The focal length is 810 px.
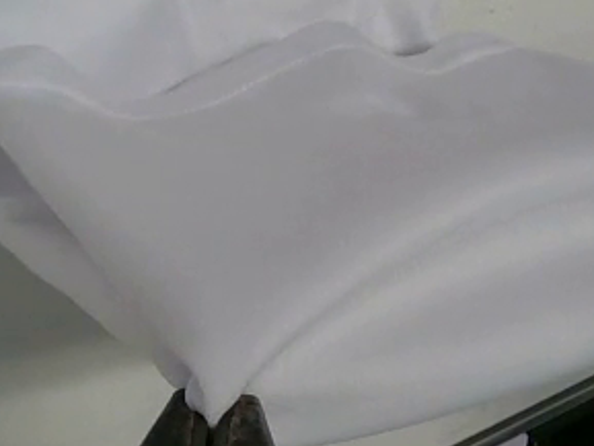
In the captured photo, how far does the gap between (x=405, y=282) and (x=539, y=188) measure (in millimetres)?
49

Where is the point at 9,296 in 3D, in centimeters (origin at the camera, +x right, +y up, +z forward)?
(-10.9, -2.8, 29.8)

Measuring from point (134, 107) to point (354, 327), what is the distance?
164mm

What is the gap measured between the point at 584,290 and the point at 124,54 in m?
0.19

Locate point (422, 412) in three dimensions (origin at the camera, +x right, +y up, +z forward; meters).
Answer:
(0.028, -0.042, 0.177)

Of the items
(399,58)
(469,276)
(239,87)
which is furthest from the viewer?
(399,58)

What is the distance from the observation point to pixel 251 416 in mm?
124

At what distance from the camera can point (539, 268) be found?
0.642ft

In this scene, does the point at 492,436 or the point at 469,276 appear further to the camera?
the point at 492,436

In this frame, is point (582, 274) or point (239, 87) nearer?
point (582, 274)

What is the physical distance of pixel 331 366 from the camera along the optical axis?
0.514 ft

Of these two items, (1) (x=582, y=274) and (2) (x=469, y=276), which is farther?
(1) (x=582, y=274)

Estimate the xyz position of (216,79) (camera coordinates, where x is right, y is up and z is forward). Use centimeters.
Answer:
(-3.2, 5.5, 32.3)

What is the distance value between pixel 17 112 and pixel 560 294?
171mm

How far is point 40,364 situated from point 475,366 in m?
0.19

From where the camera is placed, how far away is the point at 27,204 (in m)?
0.27

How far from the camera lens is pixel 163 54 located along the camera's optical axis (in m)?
0.32

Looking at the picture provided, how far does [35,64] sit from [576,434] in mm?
442

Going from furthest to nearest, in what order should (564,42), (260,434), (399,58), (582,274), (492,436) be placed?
(492,436)
(564,42)
(399,58)
(582,274)
(260,434)

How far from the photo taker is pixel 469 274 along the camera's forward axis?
0.594 ft

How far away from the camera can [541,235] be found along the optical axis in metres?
0.20

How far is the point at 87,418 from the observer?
0.33m

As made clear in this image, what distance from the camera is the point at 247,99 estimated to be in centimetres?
30.7
